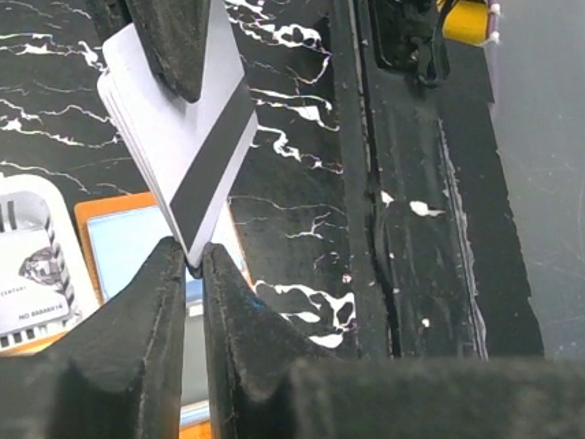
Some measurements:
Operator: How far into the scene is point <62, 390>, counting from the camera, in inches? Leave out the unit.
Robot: 1.5
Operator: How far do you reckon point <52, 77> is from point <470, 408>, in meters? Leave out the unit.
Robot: 0.420
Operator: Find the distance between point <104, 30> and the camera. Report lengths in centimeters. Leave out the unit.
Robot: 12.2
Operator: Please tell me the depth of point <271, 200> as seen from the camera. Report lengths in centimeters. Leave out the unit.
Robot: 43.0
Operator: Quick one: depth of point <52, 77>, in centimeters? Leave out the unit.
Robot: 39.7
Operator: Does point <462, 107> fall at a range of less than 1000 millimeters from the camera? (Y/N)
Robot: Y
